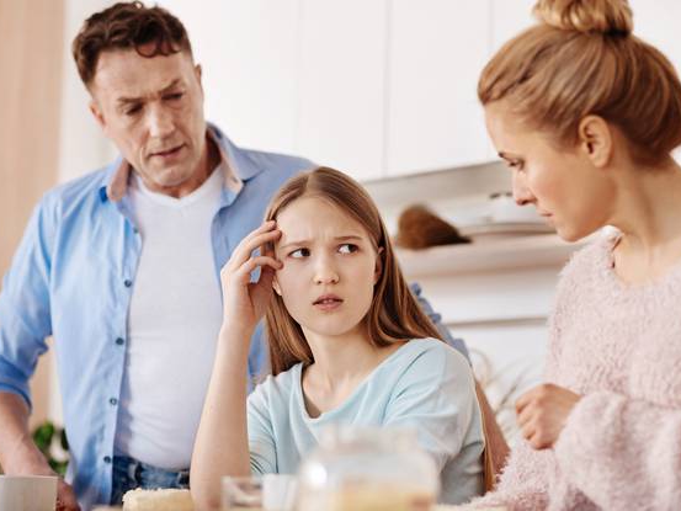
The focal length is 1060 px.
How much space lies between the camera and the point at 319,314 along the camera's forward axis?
1.63 meters

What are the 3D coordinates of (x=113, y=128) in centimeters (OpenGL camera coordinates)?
(-50, 28, -233)

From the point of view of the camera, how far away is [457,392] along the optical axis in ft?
5.12

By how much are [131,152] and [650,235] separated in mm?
1387

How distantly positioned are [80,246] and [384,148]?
117 cm

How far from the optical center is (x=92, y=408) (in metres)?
2.34

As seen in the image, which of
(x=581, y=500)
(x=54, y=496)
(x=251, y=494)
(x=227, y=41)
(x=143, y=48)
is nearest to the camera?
(x=251, y=494)

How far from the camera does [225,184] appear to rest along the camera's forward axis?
2.43 meters

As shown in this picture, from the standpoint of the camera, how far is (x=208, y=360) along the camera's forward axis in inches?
87.9

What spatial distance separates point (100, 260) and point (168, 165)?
30 centimetres

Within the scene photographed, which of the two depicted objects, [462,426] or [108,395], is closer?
[462,426]

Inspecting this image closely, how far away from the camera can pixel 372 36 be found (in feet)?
11.1

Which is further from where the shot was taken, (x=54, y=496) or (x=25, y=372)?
(x=25, y=372)

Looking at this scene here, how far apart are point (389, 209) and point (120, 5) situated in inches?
47.2

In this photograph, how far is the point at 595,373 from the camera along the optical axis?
1255 millimetres

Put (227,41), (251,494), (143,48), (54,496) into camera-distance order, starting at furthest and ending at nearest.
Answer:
(227,41) > (143,48) > (54,496) > (251,494)

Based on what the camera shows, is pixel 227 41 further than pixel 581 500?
Yes

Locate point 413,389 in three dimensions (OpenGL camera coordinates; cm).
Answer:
(11, -20, -156)

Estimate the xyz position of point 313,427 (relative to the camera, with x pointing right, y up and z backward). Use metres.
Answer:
(-0.04, -0.26, -1.63)

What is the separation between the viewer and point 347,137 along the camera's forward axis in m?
3.44

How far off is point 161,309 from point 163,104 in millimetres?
443

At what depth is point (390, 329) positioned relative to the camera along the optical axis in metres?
1.74

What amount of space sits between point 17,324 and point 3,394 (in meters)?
0.18
